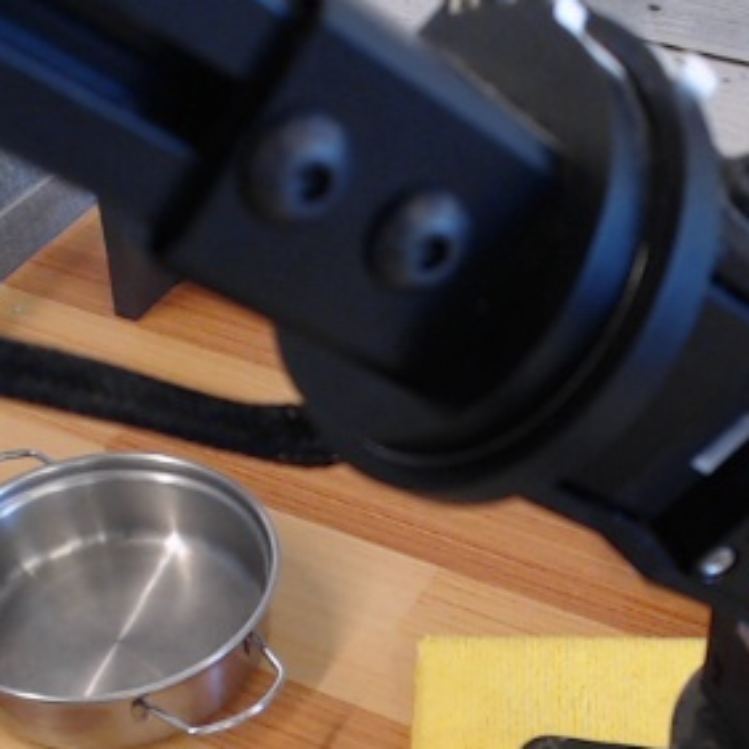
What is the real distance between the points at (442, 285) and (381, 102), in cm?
1.9
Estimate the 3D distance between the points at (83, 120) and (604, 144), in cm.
4.5
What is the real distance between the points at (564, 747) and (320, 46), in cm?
20.7
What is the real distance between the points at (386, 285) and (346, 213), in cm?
0.8
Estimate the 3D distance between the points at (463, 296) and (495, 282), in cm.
0.3
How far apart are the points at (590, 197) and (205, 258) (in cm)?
3.3
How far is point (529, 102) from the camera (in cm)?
13.9
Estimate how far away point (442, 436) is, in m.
0.148
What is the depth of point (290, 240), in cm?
12.8
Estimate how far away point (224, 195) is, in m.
0.123
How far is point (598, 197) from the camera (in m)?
0.137
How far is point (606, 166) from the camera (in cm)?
13.9
